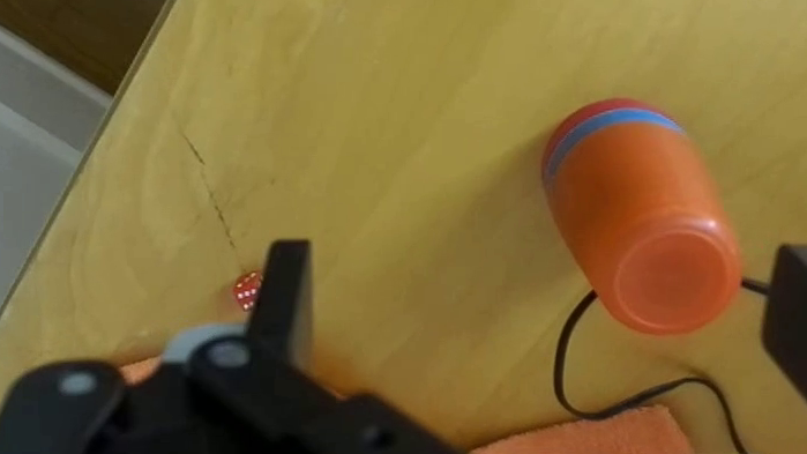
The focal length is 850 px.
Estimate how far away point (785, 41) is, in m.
0.408
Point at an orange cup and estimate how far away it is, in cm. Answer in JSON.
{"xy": [627, 181], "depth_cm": 34.7}
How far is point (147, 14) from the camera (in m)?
1.262
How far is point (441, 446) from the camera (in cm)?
9.0
